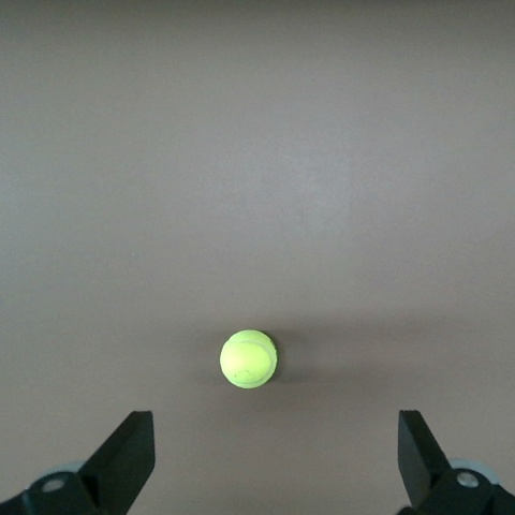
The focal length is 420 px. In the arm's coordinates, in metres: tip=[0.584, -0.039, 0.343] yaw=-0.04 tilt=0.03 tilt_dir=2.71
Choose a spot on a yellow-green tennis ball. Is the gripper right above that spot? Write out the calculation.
Yellow-green tennis ball: at (249, 353)
Spot straight below the gripper: (304, 294)
Error right in the picture ≈ -0.061 m
Error up in the picture ≈ -0.059 m
Picture right, in the arm's axes = (cos(yaw), sin(yaw)) = (cos(-0.04), sin(-0.04)) = (0.999, -0.040)
Picture up, in the arm's axes = (-sin(yaw), cos(yaw)) = (0.040, 0.999)
Move = error right × picture right + error up × picture up = -0.061 × (0.999, -0.040) + (-0.059) × (0.040, 0.999) = (-0.063, -0.057) m
Target = tip + move = (0.584, -0.039) + (-0.063, -0.057) = (0.521, -0.096) m
Length of the move = √((-0.063)² + (-0.057)²) = 0.085 m
Lined up (within 0.02 m)? 0.085 ≥ 0.02, so no
